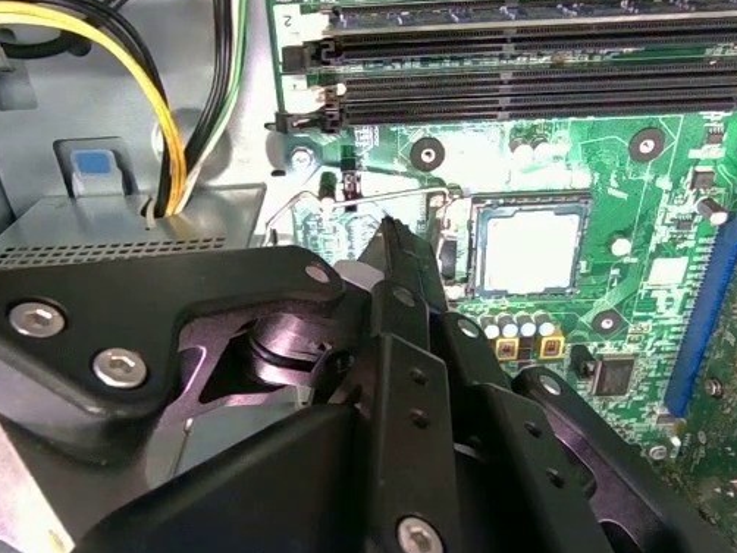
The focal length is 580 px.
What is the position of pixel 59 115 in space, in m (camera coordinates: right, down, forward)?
(-0.109, -0.057, 0.202)

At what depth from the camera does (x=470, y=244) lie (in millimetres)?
218

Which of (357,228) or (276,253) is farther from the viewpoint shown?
(357,228)

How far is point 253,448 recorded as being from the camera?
0.248 feet

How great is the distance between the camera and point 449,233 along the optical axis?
0.215 meters

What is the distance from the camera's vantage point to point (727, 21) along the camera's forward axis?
0.570ft

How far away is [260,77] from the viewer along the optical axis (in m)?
0.195

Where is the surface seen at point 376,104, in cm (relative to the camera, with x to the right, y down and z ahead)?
(0.3, -5.5, 18.9)

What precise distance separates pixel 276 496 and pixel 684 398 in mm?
232

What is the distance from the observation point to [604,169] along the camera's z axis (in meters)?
0.206

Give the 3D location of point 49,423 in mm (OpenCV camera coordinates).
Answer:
(-38, 17, 67)

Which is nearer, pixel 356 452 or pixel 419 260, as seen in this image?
pixel 356 452

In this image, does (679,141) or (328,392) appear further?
(679,141)

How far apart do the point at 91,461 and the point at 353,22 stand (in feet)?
0.441

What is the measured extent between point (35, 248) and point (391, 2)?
13.5 cm

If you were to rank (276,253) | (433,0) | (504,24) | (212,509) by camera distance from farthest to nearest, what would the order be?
(433,0) → (504,24) → (276,253) → (212,509)

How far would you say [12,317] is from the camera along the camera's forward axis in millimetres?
70

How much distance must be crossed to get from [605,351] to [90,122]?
22.2 centimetres

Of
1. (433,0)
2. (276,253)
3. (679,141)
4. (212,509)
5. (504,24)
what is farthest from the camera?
(679,141)

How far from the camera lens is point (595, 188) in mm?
210

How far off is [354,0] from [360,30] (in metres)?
0.031

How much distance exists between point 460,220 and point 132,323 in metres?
0.151

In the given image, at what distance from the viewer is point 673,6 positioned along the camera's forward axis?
0.520 feet
